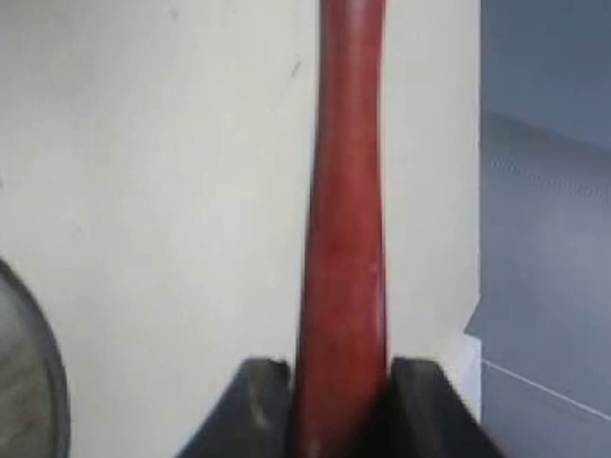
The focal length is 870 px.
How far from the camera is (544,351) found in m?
1.524

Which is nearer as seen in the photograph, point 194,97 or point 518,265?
point 194,97

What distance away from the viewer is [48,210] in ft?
0.772

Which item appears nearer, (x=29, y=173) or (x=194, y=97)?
(x=29, y=173)

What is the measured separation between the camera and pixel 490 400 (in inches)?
71.69

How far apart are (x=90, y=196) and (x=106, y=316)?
0.148 ft

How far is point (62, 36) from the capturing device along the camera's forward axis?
0.218m

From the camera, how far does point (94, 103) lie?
236mm

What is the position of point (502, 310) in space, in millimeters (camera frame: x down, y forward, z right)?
(141, 1492, 341)

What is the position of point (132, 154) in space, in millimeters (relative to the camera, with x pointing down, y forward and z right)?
(-22, 258, -51)

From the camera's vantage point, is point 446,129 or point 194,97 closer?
point 194,97

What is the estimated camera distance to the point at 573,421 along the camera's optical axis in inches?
66.06

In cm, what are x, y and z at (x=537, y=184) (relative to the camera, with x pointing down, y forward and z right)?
(-6.1, 115.8, 31.4)

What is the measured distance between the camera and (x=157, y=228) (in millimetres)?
283

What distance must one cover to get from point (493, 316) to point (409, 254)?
104.2cm

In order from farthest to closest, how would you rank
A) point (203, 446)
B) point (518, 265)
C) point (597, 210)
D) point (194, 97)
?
point (518, 265)
point (597, 210)
point (194, 97)
point (203, 446)

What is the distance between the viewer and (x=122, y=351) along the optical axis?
290 millimetres

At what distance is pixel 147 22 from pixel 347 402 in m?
0.167

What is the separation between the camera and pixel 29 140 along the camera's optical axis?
0.220 meters

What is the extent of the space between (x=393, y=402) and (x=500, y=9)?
80.6 centimetres

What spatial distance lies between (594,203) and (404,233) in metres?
0.699

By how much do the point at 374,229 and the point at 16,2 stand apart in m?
0.132

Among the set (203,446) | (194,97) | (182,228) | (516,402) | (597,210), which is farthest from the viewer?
(516,402)
